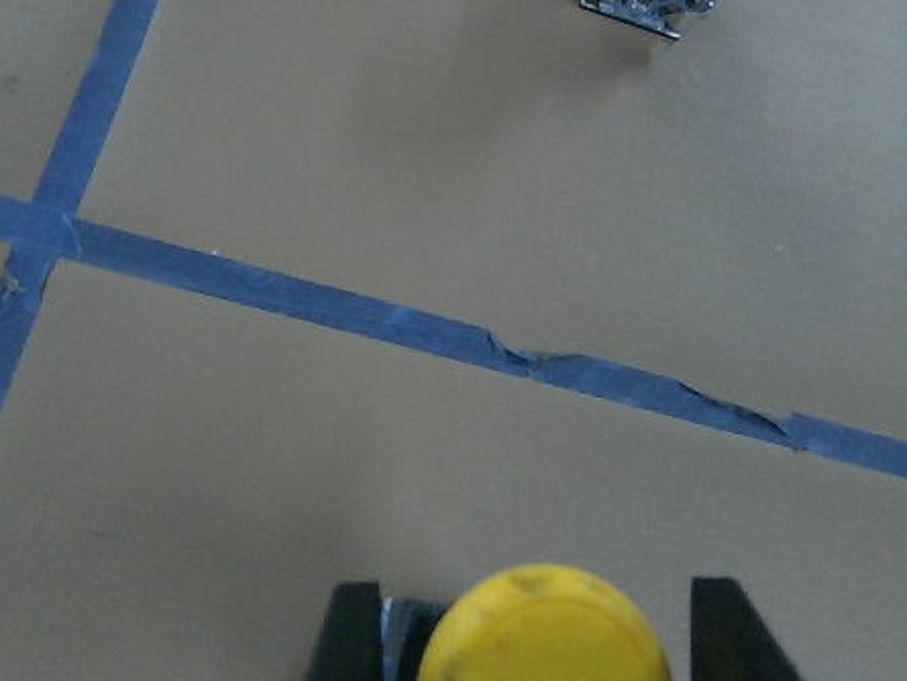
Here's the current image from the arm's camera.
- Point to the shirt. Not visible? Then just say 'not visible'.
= not visible
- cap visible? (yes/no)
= Yes
